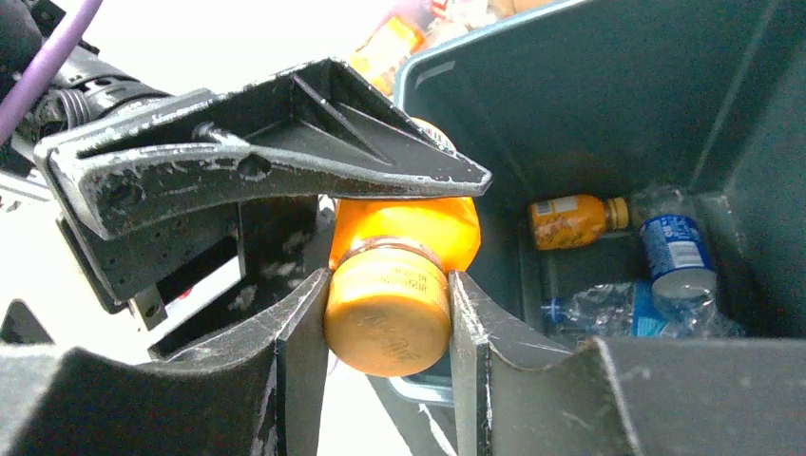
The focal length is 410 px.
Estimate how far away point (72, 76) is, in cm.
16.9
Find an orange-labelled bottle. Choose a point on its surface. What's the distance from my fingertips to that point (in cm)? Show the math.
Where the fingertips would meet: at (394, 278), depth ≈ 14.9 cm
Orange-labelled bottle: at (404, 241), depth ≈ 13.6 cm
Forward = object depth - fingertip depth = 13.6 - 14.9 = -1.3 cm
Right of the fingertips ≈ 0.4 cm
Down from the fingertips ≈ -1.4 cm
Straight-line distance = sqrt(forward^2 + right^2 + down^2) = sqrt((-1.3)^2 + 0.4^2 + (-1.4)^2) = 2.0 cm
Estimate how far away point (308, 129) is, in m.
0.15
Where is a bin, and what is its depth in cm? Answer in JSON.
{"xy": [605, 97], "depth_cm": 37.6}
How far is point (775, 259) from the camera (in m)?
0.40
